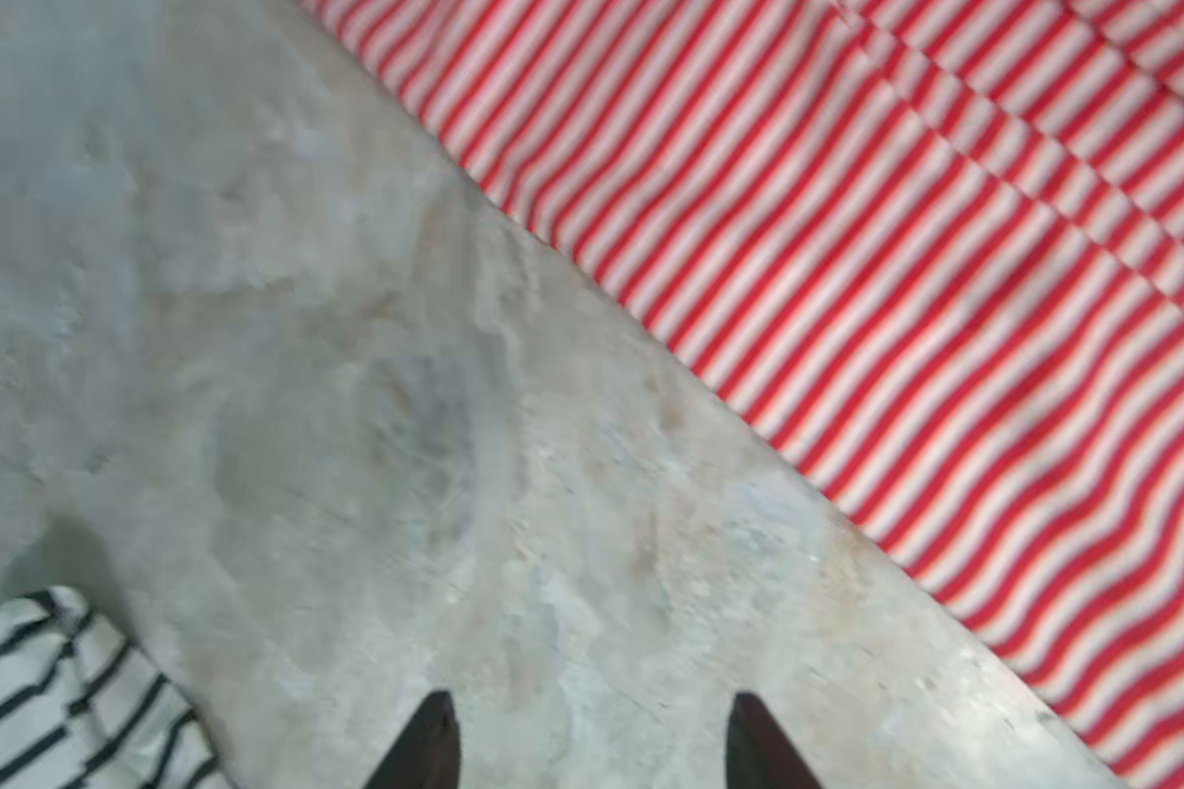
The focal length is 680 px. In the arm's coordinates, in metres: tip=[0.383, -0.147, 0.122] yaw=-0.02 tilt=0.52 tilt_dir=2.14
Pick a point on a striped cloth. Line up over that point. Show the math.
Striped cloth: at (1013, 59)
Where the gripper would land: (705, 490)
Gap right in the picture ≈ 0.081 m
Gap up in the picture ≈ 0.113 m
Picture right, in the arm's axes = (cos(yaw), sin(yaw)) = (cos(-0.02), sin(-0.02)) = (1.000, -0.020)
Picture up, in the arm's axes = (-sin(yaw), cos(yaw)) = (0.020, 1.000)
Move = gap right * picture right + gap up * picture up = 0.081 * (1.000, -0.020) + 0.113 * (0.020, 1.000) = (0.083, 0.111) m
Goal = tip + move = (0.383, -0.147) + (0.083, 0.111) = (0.466, -0.036) m
Length of the move = sqrt(0.083^2 + 0.111^2) = 0.139 m
Lined up before moving (within 0.02 m)? 0.139 >= 0.02, so no
